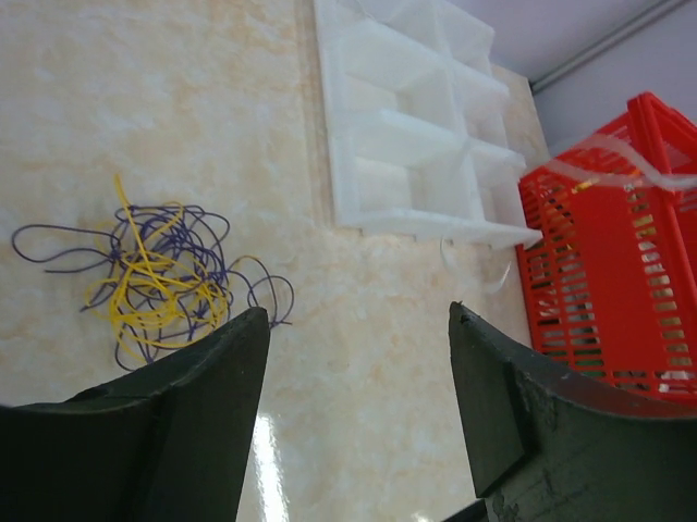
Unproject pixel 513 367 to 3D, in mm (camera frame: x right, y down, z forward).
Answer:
(34, 22, 89)

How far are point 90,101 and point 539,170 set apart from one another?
2.014ft

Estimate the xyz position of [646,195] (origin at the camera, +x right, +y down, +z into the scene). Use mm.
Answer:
(369, -84, 531)

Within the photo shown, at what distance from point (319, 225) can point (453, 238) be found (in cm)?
20.9

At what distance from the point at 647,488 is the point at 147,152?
42.6cm

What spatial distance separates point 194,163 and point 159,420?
386 mm

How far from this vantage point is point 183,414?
3.09 inches

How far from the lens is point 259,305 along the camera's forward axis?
1.366 ft

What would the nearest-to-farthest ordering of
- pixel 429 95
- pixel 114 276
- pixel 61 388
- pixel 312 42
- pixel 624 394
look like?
pixel 624 394 → pixel 61 388 → pixel 114 276 → pixel 312 42 → pixel 429 95

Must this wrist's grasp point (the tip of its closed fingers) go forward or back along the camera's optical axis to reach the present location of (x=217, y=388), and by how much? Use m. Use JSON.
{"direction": "back", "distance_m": 0.053}

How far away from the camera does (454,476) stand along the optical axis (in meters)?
0.505

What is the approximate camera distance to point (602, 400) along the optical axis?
0.220 ft

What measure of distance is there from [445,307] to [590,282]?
21.1cm

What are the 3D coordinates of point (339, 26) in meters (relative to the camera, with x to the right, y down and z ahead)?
(-0.018, -0.289, 0.519)

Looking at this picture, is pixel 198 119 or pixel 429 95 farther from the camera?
pixel 429 95

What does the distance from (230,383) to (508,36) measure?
0.879 metres

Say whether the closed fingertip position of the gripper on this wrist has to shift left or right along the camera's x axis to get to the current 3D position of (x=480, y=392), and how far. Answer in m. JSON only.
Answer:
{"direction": "right", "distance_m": 0.031}

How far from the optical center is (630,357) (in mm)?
533

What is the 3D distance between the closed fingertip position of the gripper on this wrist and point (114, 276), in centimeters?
27.9

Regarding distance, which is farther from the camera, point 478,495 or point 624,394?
point 478,495

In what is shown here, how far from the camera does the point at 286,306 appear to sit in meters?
0.433

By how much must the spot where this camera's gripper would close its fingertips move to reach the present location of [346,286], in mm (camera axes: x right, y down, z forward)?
(-9, 9, 335)

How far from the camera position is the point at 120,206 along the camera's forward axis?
363mm

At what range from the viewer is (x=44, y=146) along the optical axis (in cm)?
34.1

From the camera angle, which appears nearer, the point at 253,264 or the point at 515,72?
the point at 253,264

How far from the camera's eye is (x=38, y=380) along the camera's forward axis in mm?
301

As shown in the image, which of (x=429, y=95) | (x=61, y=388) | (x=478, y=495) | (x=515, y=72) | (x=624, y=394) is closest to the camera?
(x=624, y=394)
